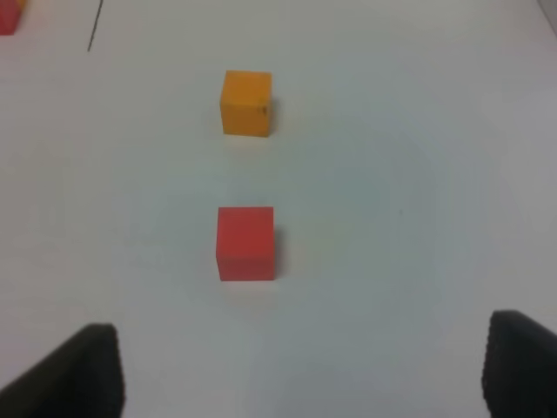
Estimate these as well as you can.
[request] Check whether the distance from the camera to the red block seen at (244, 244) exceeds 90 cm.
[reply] No.
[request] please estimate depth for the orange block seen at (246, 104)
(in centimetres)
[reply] 45
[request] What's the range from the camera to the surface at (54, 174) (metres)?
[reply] 0.45
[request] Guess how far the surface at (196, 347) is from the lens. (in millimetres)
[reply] 362
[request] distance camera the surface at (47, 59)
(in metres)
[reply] 0.53
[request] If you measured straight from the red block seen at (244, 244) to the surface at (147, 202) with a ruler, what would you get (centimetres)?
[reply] 11
